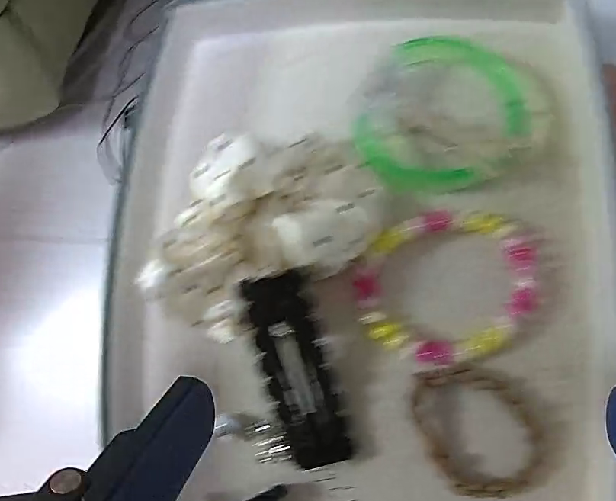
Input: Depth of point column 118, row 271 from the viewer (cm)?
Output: 20.1
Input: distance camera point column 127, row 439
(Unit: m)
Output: 0.085
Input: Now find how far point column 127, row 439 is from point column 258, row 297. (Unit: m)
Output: 0.096
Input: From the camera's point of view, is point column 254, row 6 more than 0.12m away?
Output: yes
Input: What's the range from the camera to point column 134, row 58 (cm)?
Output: 103.5
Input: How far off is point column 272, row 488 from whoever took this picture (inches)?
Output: 7.2
